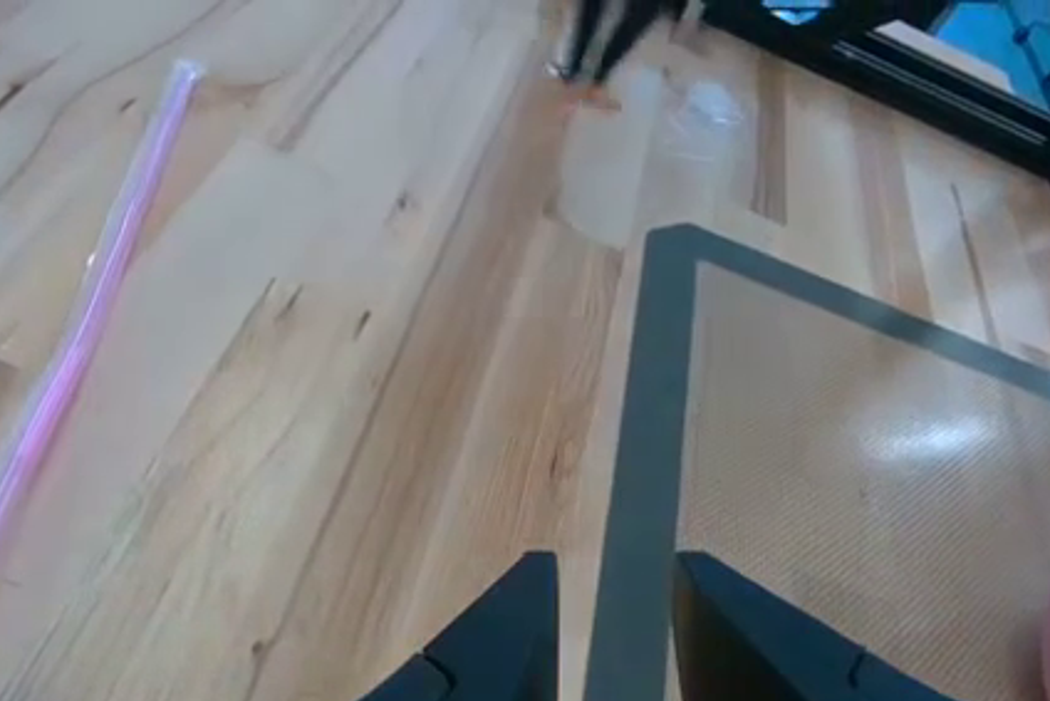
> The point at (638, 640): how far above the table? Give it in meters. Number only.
0.000
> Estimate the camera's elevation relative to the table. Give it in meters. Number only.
0.229
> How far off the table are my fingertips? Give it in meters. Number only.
0.138
